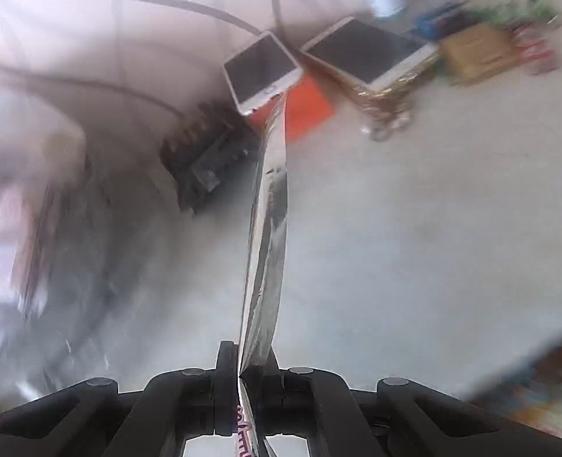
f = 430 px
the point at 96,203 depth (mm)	347
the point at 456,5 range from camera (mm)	324
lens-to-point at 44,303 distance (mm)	270
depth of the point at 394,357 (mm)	223
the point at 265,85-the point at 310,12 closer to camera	point at 265,85
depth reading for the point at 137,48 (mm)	400
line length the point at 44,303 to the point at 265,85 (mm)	243
